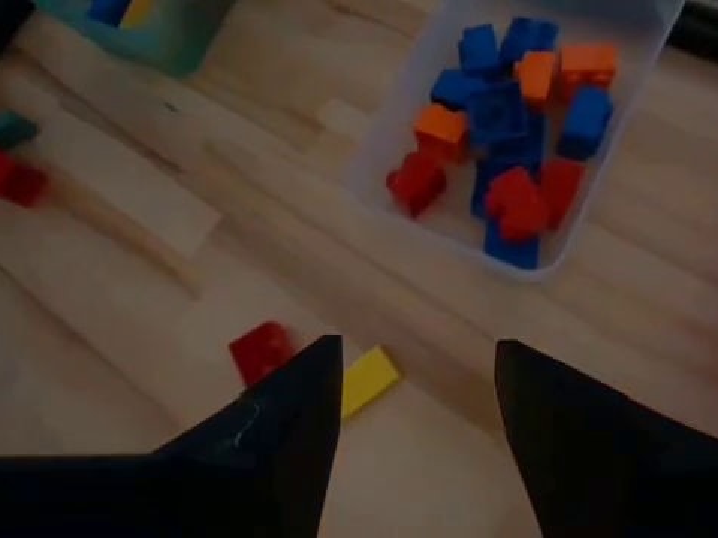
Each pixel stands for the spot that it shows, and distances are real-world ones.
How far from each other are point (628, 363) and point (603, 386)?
0.748 feet

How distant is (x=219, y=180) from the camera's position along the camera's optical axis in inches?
14.75

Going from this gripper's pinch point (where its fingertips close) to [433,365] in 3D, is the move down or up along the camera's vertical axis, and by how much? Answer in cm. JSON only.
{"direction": "down", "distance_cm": 4.1}

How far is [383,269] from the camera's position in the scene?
0.32 meters

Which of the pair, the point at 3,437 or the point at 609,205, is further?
the point at 3,437

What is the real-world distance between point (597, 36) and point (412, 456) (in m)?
0.29

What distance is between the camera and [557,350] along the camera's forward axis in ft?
0.93

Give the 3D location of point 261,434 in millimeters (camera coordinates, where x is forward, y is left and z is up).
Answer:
(64, 13, -22)

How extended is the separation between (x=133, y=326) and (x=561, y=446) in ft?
1.14

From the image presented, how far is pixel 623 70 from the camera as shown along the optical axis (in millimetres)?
305

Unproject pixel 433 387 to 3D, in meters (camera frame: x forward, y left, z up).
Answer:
(0.298, -0.046, -0.073)

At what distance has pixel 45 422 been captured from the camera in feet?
1.19

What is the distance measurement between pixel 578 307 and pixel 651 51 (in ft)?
0.54

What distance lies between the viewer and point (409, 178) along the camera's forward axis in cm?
29.8

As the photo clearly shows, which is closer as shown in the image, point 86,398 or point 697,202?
point 697,202

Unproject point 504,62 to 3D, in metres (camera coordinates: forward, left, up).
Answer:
(0.312, -0.095, 0.134)

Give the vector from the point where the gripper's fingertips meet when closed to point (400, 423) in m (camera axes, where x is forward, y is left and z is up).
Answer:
(0.189, -0.010, -0.076)

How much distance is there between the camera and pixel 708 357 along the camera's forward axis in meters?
0.26

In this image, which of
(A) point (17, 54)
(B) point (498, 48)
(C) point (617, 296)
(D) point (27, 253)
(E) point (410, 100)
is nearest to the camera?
(C) point (617, 296)

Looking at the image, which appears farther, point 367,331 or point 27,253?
point 27,253

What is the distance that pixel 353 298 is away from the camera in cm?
32.5

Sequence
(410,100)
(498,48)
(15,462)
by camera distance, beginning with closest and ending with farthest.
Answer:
1. (15,462)
2. (498,48)
3. (410,100)

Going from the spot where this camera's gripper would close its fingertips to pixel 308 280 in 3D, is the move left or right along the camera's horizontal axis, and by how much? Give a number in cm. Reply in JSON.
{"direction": "left", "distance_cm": 4.9}

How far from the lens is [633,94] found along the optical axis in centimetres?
30.3

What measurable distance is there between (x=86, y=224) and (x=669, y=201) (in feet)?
1.38

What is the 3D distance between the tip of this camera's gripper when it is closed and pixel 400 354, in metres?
0.20

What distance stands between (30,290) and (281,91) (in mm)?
254
